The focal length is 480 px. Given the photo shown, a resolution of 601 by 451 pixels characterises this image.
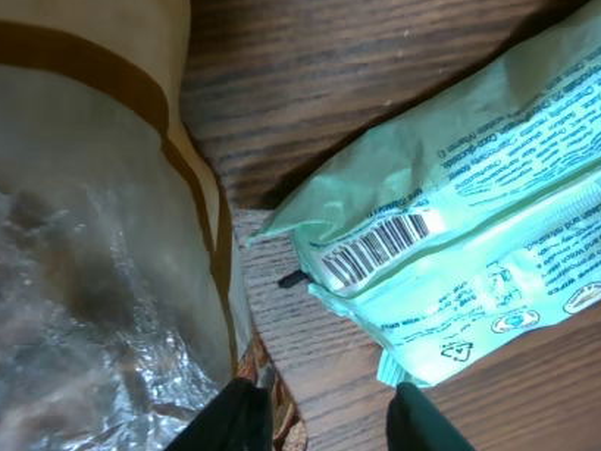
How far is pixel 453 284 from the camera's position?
11.1 cm

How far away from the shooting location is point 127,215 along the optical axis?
0.292 ft

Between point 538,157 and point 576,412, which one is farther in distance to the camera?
point 576,412

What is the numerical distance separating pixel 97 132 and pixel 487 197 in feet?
0.249

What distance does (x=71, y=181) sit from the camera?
0.262 feet

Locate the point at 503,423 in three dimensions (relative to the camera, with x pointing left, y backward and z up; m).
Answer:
(-0.084, -0.191, -0.082)

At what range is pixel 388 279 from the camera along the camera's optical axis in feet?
0.359

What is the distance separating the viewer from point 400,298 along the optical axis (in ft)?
0.367

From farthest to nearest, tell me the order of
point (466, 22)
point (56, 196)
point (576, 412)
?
point (576, 412)
point (466, 22)
point (56, 196)

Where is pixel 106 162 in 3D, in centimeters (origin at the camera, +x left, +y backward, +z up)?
(3.2, -8.2, 1.1)

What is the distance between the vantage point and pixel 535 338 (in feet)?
0.544

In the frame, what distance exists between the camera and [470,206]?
0.101m

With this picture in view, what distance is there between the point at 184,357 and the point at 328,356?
5.6 cm

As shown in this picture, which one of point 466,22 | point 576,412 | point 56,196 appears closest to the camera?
point 56,196

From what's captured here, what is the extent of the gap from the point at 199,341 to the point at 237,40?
0.063 m

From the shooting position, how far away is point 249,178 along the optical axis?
11.0 centimetres

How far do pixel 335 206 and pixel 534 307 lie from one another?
0.060 m

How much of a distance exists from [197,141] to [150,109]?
2.3 cm

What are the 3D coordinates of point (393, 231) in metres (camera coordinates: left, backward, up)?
(-0.020, -0.102, -0.001)

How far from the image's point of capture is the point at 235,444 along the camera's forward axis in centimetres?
8.0

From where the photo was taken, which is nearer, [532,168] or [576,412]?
[532,168]

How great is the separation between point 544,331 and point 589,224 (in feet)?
0.237

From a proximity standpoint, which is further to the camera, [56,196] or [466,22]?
[466,22]
